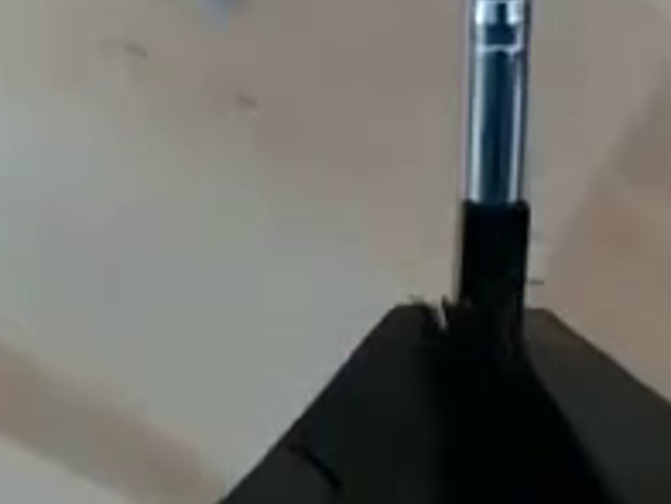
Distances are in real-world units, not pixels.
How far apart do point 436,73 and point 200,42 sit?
0.088 feet

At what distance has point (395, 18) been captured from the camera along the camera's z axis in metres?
0.12

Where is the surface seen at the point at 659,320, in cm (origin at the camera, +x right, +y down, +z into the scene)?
(3.9, 0.8, 13.4)

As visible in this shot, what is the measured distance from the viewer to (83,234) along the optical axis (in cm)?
13.3

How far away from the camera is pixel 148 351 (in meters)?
0.14

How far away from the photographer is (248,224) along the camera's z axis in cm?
13.2

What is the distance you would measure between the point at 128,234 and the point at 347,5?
38 mm

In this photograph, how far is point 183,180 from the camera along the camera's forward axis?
0.427 ft

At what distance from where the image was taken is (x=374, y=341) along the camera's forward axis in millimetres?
97

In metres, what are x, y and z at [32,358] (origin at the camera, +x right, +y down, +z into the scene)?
(-0.037, 0.013, 0.139)

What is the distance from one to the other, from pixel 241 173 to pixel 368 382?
0.05 m

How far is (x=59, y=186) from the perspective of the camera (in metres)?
0.13

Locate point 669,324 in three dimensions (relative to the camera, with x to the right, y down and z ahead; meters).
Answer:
(0.040, 0.009, 0.135)

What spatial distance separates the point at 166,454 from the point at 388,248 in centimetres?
3.9

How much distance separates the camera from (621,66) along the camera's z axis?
0.407 ft

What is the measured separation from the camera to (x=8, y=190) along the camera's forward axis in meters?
0.13

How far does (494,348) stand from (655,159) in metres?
0.04

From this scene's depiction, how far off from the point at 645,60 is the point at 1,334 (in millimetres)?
83
